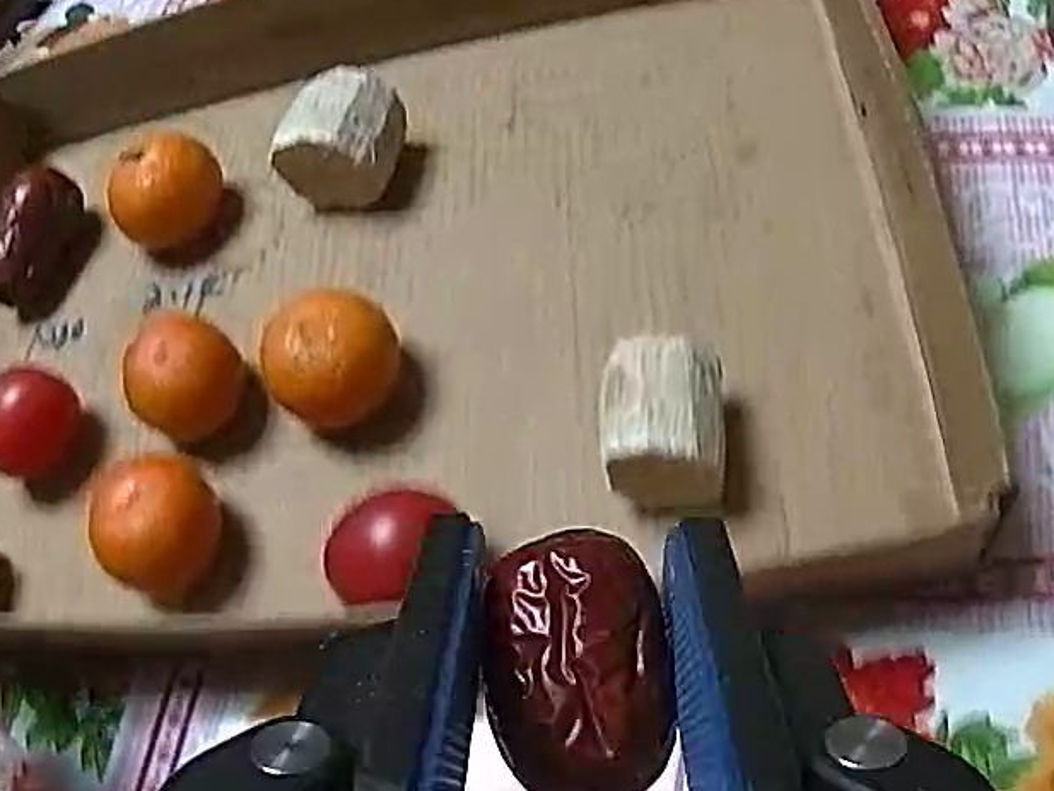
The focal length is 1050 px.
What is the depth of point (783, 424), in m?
0.229
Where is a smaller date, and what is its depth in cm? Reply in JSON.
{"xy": [571, 614], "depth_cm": 10.7}
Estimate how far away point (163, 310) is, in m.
0.294
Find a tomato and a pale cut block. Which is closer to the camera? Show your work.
Tomato: pixel (29, 414), depth ≈ 25.3 cm
Pale cut block: pixel (667, 392), depth ≈ 21.1 cm
Compare the depths: 21.1 < 25.3
Answer: pale cut block
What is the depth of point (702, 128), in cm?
28.7
